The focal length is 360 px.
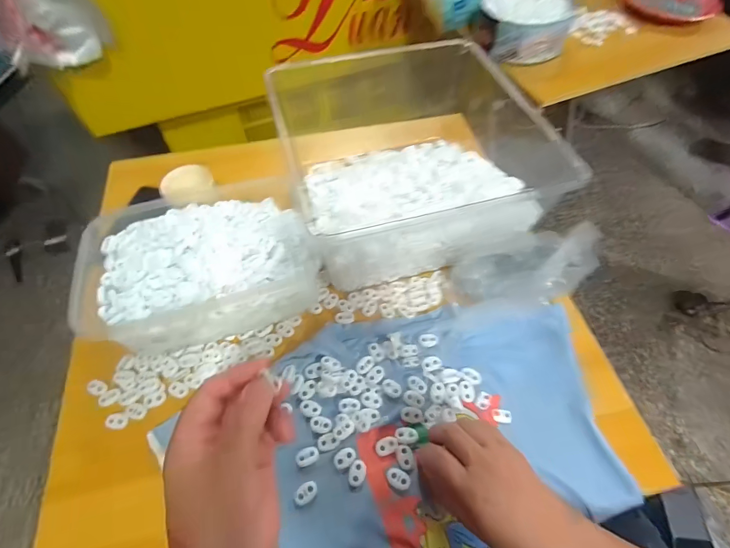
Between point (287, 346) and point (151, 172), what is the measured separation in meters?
0.436

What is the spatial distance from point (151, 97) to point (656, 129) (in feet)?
5.811

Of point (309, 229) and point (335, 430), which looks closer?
point (335, 430)

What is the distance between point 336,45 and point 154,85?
1.663ft

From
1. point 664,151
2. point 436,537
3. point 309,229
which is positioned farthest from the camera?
point 664,151

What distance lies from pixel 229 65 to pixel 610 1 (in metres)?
0.976

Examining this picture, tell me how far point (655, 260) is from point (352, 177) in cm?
113.0

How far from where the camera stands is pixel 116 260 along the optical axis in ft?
1.299

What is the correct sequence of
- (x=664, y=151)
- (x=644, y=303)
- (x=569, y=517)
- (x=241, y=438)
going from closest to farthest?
(x=241, y=438) → (x=569, y=517) → (x=644, y=303) → (x=664, y=151)

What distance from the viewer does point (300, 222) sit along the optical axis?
442 mm

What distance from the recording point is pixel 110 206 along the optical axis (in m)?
0.536

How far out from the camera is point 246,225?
1.389ft

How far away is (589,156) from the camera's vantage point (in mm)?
1436

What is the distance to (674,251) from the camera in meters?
1.132

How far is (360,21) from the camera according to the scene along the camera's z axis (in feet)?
3.325

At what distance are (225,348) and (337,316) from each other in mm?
132

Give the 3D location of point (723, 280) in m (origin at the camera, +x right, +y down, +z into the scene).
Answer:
(1.063, 0.020, 1.072)

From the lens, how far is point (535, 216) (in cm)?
42.3

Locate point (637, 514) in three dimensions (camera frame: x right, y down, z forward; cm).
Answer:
(35.9, 31.7, 47.6)

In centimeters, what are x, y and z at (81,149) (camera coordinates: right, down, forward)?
(-100.6, -44.2, 128.3)

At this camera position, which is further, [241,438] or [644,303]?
[644,303]

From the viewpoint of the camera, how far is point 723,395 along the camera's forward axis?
0.917 meters

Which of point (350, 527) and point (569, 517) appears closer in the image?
point (569, 517)
